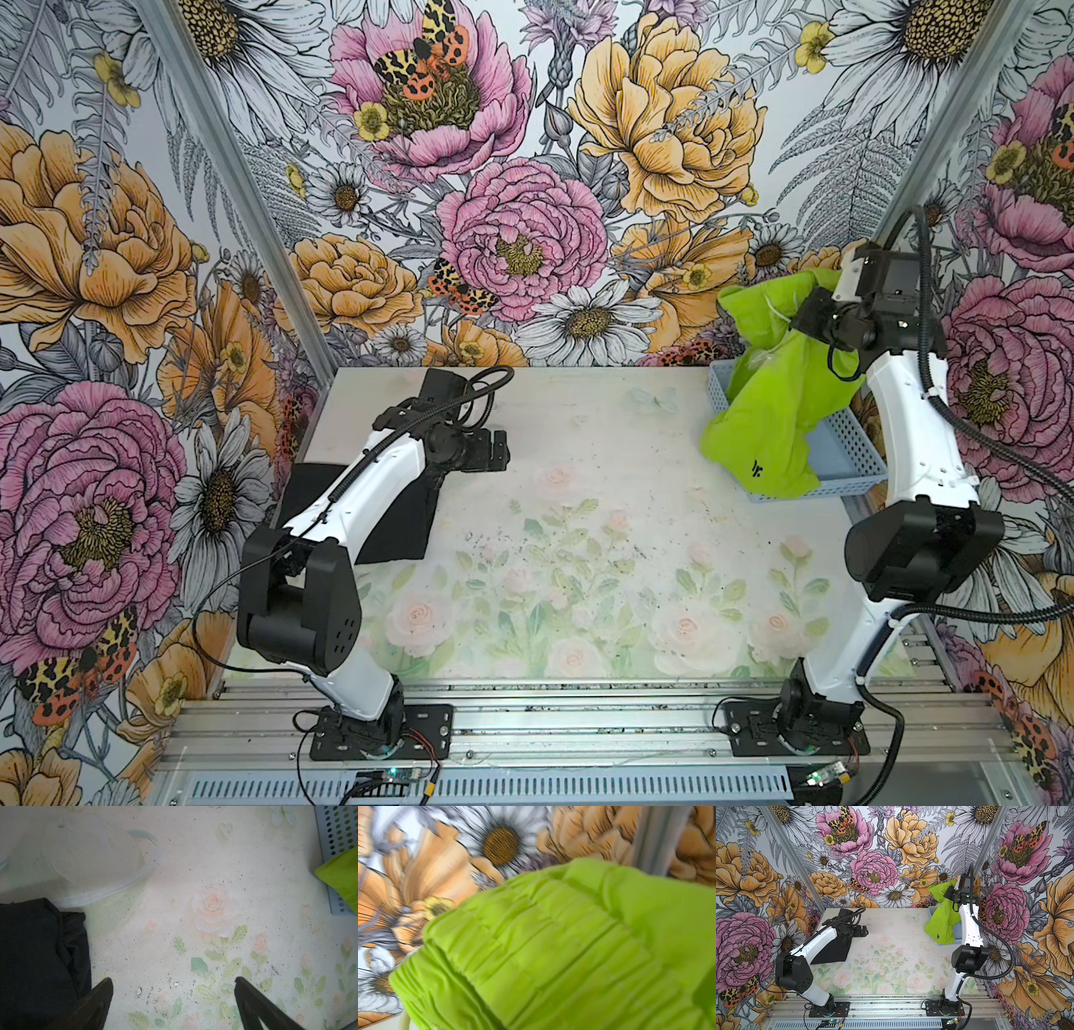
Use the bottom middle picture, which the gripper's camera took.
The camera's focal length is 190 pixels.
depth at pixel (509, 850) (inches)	11
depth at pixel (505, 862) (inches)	12
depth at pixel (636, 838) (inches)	14
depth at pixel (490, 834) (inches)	11
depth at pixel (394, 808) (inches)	8
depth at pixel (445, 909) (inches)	13
